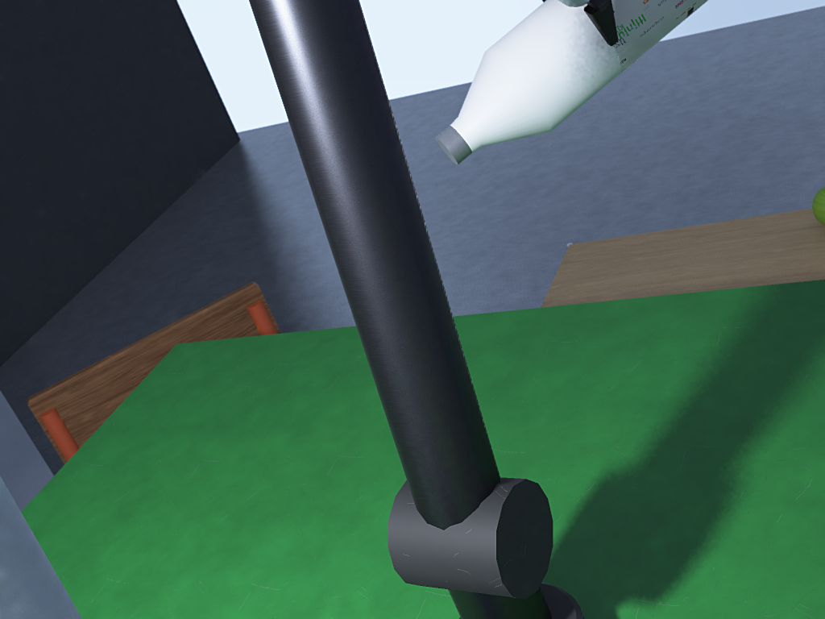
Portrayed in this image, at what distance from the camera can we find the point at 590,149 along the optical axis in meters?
4.153

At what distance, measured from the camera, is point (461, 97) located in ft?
17.176

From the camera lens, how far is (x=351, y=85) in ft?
2.096

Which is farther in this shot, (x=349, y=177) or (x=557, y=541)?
(x=557, y=541)

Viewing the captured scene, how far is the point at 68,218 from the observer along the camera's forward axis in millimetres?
4780

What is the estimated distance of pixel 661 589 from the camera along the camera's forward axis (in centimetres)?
85.0

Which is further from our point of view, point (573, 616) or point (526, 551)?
point (573, 616)

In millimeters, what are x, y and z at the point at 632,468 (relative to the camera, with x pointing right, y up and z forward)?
(193, -140, 984)

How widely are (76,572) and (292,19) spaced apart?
737mm

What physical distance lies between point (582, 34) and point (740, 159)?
2898mm

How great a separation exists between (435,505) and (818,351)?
0.475 metres

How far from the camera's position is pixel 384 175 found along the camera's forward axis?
2.165 feet

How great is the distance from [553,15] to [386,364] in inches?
14.77

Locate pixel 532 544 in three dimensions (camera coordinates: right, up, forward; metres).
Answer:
(0.081, -0.159, 0.758)

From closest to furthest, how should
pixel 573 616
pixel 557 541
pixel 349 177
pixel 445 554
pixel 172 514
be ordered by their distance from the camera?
pixel 349 177
pixel 445 554
pixel 573 616
pixel 557 541
pixel 172 514

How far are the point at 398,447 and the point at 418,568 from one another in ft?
0.288

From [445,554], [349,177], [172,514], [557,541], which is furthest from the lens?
[172,514]

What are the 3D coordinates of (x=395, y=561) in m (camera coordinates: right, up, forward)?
(-0.012, -0.173, 0.770)

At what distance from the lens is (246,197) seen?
5.096m

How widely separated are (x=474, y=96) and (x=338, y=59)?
0.320 meters

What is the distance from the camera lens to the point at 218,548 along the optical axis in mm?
1101

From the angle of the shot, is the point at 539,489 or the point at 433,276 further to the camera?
the point at 539,489

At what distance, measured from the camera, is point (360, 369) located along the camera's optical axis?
1311 millimetres
